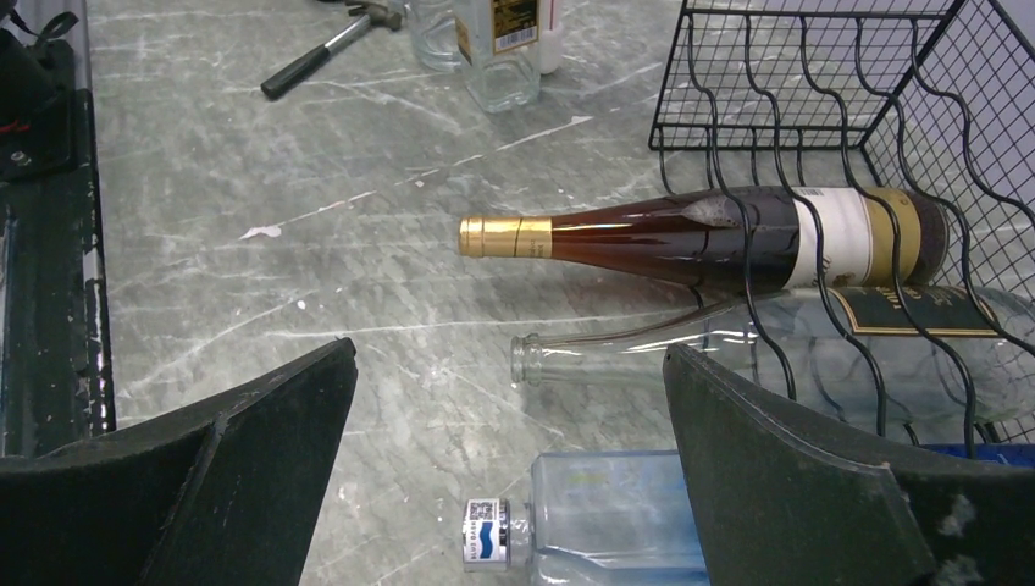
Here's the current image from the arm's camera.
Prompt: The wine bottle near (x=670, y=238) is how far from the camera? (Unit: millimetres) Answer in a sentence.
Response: In camera coordinates, the wine bottle near (x=670, y=238) has a depth of 346 millimetres.

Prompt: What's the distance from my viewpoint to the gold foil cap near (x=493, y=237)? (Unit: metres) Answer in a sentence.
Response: Looking through the camera, the gold foil cap near (x=493, y=237) is about 0.355 metres away.

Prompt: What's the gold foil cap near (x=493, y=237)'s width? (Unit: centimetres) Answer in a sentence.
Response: The span of the gold foil cap near (x=493, y=237) from edge to edge is 2.6 centimetres.

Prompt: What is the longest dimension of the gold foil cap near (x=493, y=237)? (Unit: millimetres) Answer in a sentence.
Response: Judging from the image, the gold foil cap near (x=493, y=237) is about 61 millimetres long.

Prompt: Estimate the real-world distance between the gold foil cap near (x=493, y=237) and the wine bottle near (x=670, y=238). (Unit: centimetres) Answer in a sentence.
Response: In the real scene, the gold foil cap near (x=493, y=237) and the wine bottle near (x=670, y=238) are separated by 11.6 centimetres, point to point.

